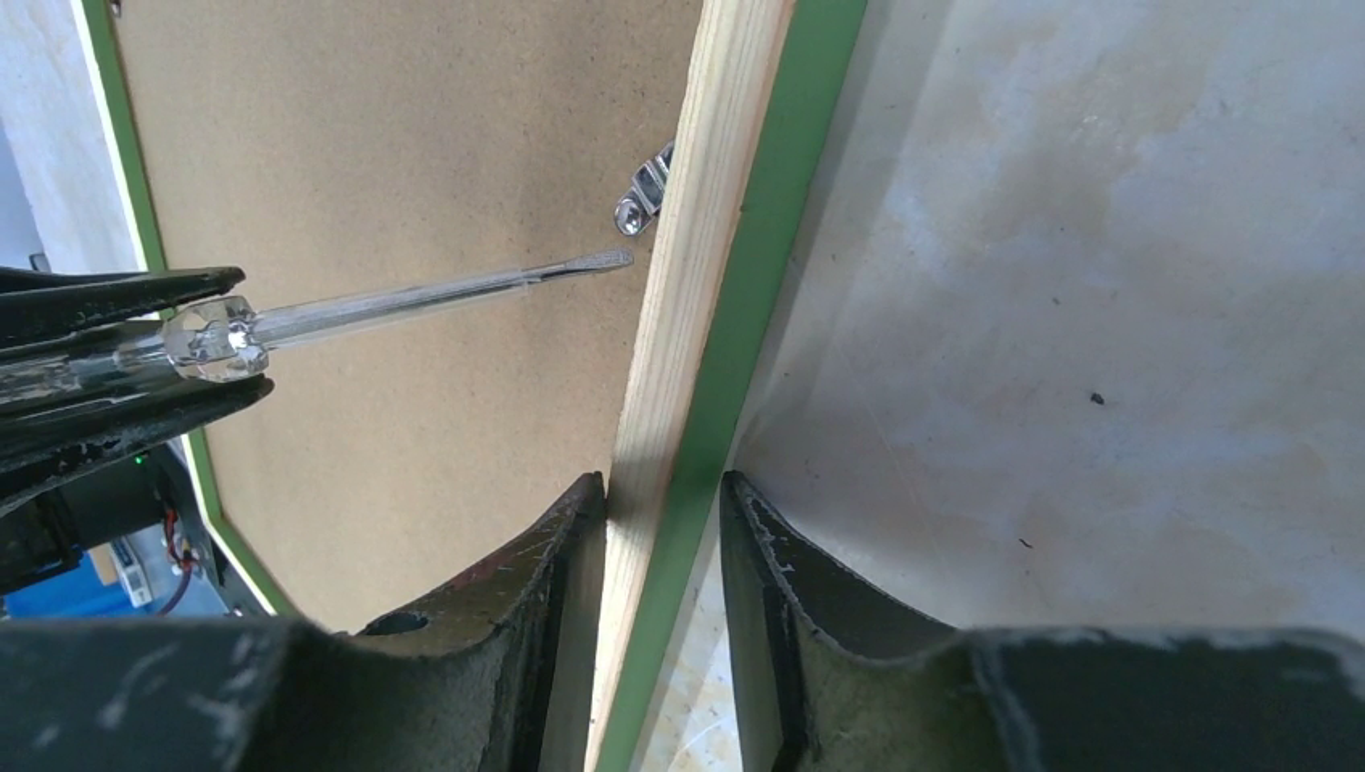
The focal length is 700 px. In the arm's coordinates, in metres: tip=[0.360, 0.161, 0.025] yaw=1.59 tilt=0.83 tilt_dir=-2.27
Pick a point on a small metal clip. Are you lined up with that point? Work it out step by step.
Small metal clip: pixel (641, 201)
Going straight down, the gripper lands at: (664, 486)
Error right in the image ≈ -0.007 m
Error up in the image ≈ 0.058 m
Image right, in the arm's axes = (cos(yaw), sin(yaw)) = (cos(1.59), sin(1.59)) = (-0.019, 1.000)
Image up, in the arm's axes = (-sin(yaw), cos(yaw)) = (-1.000, -0.019)
Move = error right × image right + error up × image up = -0.007 × (-0.019, 1.000) + 0.058 × (-1.000, -0.019) = (-0.058, -0.008) m
New position = tip + move = (0.360, 0.161) + (-0.058, -0.008) = (0.302, 0.153) m
Distance to move = √((-0.058)² + (-0.008)²) = 0.059 m
Lined up (within 0.02 m)? 0.059 ≥ 0.02, so no
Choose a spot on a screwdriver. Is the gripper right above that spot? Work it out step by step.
Screwdriver: pixel (211, 344)
Going straight down, the gripper lands at: (664, 486)
Error right in the image ≈ -0.036 m
Error up in the image ≈ 0.040 m
Image right, in the arm's axes = (cos(yaw), sin(yaw)) = (cos(1.59), sin(1.59)) = (-0.019, 1.000)
Image up, in the arm's axes = (-sin(yaw), cos(yaw)) = (-1.000, -0.019)
Move = error right × image right + error up × image up = -0.036 × (-0.019, 1.000) + 0.040 × (-1.000, -0.019) = (-0.039, -0.037) m
New position = tip + move = (0.360, 0.161) + (-0.039, -0.037) = (0.321, 0.124) m
Distance to move = √((-0.039)² + (-0.037)²) = 0.054 m
Lined up (within 0.02 m)? 0.054 ≥ 0.02, so no
